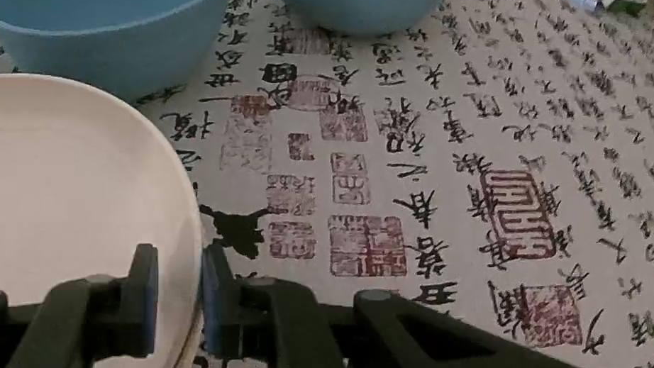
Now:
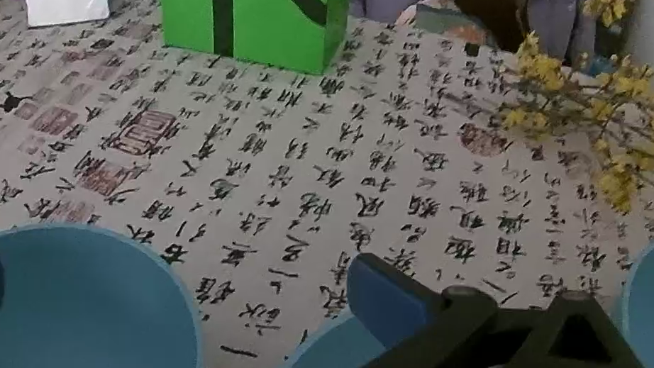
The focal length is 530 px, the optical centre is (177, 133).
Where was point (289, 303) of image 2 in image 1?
hidden
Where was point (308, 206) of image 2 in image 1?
out of view
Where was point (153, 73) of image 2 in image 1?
out of view
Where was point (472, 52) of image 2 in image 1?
out of view
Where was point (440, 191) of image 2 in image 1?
out of view
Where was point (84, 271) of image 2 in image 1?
out of view
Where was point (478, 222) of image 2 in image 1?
out of view
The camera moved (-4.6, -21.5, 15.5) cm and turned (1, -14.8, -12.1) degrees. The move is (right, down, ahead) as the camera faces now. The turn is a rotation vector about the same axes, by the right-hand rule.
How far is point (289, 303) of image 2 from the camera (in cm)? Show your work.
Match in image 1: hidden, so can't triangulate
Depth by eye ≈ 30.8 cm
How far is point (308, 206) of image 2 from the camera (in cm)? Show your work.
Match in image 1: out of view, so can't triangulate
Depth by eye ≈ 37.0 cm
